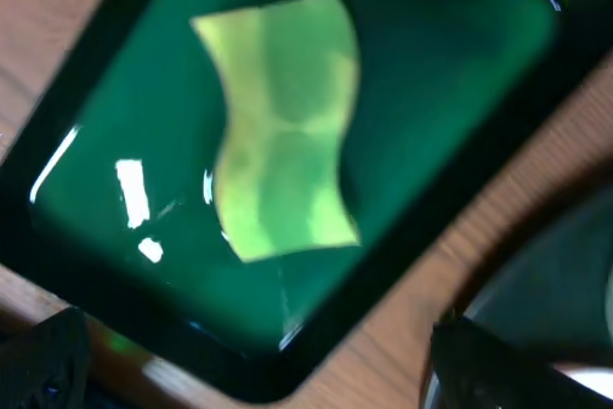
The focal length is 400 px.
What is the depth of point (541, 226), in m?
0.24
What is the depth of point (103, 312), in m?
0.21
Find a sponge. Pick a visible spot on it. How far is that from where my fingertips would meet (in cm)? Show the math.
Where the fingertips would meet: at (257, 330), depth ~ 9.5 cm
Sponge: at (283, 123), depth ~ 19.0 cm
Forward = object depth - fingertip depth = 19.0 - 9.5 = 9.5 cm
Right of the fingertips ~ 1.1 cm
Down from the fingertips ~ -6.6 cm
Straight-line distance = sqrt(forward**2 + right**2 + down**2) = sqrt(9.5**2 + 1.1**2 + (-6.6)**2) = 11.6 cm
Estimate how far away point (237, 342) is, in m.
0.25
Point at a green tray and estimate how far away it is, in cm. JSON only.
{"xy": [441, 118], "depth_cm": 21.6}
